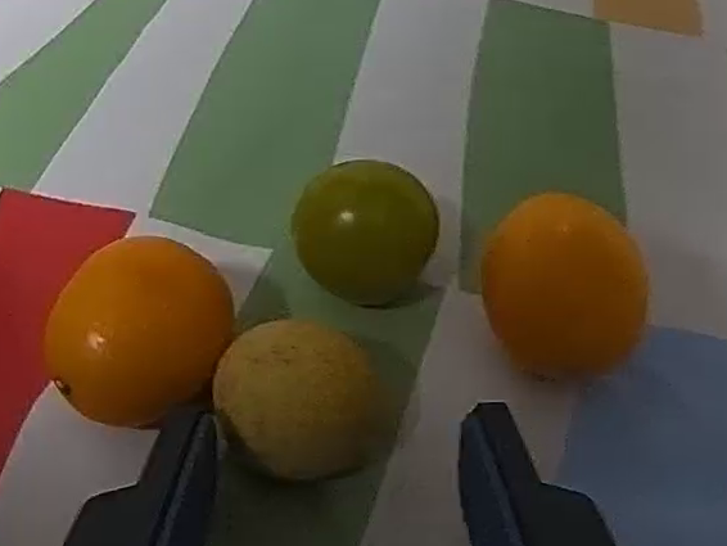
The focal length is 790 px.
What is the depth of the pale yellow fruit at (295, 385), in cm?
13.2
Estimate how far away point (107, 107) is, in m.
0.200
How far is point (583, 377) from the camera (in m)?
0.139
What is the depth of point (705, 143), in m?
0.197
